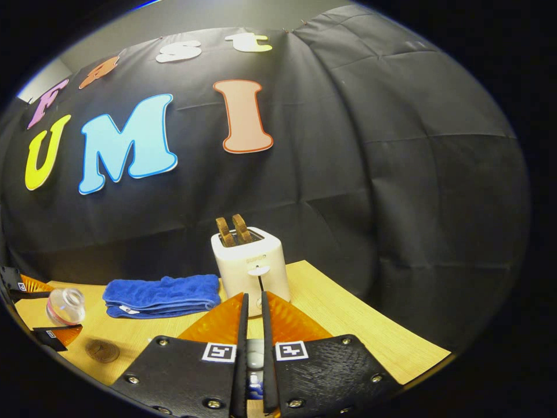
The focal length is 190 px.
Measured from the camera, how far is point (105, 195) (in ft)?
1.163

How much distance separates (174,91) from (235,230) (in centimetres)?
55.3

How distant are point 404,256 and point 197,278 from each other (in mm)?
564

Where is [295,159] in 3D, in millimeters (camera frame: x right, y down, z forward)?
(59, -182, 580)

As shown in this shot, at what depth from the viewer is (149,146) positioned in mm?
399

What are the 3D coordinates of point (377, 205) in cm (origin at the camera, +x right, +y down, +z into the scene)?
(28.2, -1.4, 47.2)

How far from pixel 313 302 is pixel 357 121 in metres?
0.575

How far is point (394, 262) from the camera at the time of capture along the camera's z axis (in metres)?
0.424

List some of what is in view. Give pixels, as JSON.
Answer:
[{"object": "small teapot lid", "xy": [255, 354]}]

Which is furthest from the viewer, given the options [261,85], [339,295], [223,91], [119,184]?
[261,85]

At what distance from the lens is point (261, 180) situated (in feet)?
1.789

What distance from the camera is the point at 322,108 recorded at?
0.546 m

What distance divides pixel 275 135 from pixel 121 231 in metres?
0.582

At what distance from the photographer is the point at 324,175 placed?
56.2 cm

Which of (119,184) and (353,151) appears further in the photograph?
(353,151)

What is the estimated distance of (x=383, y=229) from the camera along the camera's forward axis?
1.513 feet

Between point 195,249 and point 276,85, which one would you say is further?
point 276,85

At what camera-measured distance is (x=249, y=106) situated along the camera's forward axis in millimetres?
520
